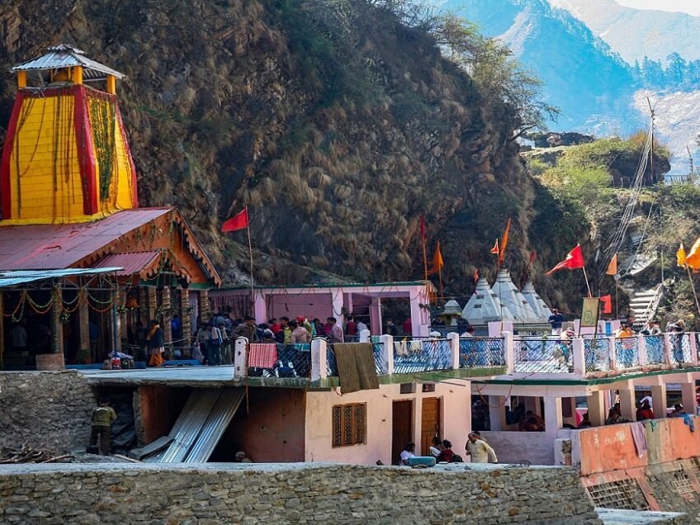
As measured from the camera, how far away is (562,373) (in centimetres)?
2801

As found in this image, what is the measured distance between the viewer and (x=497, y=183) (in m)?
53.8

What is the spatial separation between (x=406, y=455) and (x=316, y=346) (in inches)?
146

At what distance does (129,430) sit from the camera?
21.7 meters

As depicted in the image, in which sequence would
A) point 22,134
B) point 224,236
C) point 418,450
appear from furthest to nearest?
point 224,236
point 22,134
point 418,450

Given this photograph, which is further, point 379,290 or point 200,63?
point 200,63

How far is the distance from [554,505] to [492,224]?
31.1 meters

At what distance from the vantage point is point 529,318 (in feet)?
128

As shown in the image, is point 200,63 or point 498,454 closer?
point 498,454

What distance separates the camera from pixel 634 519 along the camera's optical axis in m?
21.8

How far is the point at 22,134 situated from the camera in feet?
101

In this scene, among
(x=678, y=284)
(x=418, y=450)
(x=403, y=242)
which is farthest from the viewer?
(x=678, y=284)

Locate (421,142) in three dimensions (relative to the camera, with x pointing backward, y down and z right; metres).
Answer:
(-50.61, -4.89, 2.91)

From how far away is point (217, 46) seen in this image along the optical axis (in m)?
43.0

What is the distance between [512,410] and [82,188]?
11862mm

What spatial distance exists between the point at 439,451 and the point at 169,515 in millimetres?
9316

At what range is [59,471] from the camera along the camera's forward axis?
15.0 m

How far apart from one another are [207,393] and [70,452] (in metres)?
2.76

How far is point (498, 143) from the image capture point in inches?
2147

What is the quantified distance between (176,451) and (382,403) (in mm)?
4939

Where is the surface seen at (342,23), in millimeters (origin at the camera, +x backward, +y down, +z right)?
(-50155, -9651, -317)

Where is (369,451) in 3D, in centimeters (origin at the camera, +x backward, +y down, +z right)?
(-2372, 360, 37)

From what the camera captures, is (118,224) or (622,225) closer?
(118,224)
